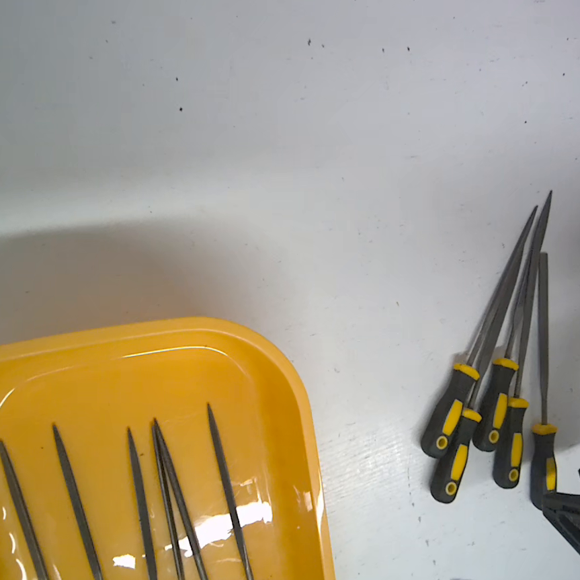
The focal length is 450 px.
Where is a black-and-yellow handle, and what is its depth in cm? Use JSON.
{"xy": [449, 409], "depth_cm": 30.0}
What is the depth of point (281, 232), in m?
0.262
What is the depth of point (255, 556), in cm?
27.4
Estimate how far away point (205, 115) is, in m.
0.241
